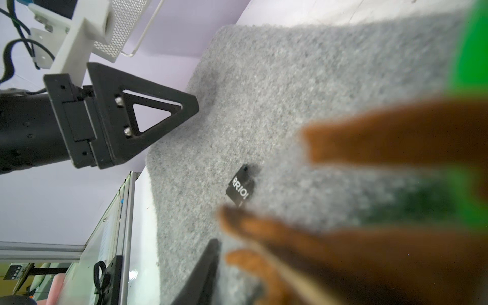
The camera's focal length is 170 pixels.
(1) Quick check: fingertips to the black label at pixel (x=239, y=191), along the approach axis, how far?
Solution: 41 millimeters
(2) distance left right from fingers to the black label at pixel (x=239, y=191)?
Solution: 2 millimeters to the left
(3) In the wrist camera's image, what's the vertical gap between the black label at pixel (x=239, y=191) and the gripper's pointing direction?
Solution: 4 millimeters up
